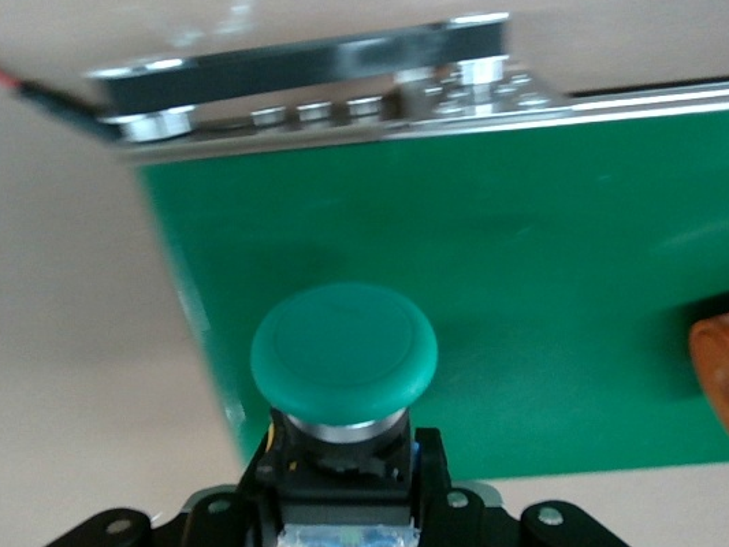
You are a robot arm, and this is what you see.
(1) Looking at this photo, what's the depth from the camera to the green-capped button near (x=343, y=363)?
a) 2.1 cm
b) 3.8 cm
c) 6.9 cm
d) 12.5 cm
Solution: d
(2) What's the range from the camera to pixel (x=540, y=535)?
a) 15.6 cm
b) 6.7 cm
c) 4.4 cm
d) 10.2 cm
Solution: d
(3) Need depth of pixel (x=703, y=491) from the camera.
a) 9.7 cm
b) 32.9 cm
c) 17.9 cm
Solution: b
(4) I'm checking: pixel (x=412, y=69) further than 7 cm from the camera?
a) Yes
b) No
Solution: a
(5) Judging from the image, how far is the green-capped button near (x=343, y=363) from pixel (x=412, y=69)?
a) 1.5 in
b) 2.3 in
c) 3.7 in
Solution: c
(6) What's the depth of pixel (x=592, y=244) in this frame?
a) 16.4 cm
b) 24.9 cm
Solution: a
